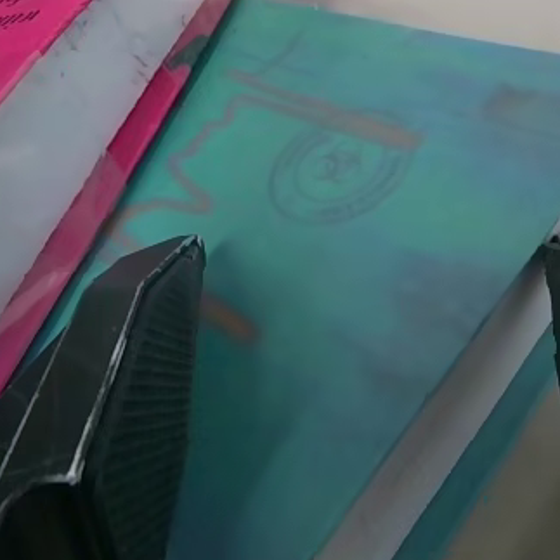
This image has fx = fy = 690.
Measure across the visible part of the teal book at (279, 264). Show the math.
Physical size ≈ 8.0 cm
Opposite edges: (134, 180), (529, 411)
Size in the image = sqrt((529 - 134)^2 + (411 - 180)^2) = 458 px
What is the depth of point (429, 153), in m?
0.11
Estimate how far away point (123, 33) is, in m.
0.13
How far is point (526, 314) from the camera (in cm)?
9.6
